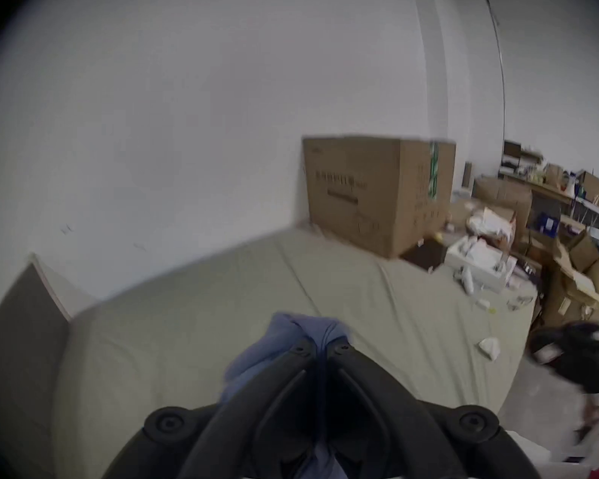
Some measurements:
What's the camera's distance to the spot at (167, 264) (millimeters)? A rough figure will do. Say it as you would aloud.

Nine hundred fourteen millimetres.

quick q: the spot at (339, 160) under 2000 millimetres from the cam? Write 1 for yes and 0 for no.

1

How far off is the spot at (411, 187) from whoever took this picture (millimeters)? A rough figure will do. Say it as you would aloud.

Seven hundred nineteen millimetres.

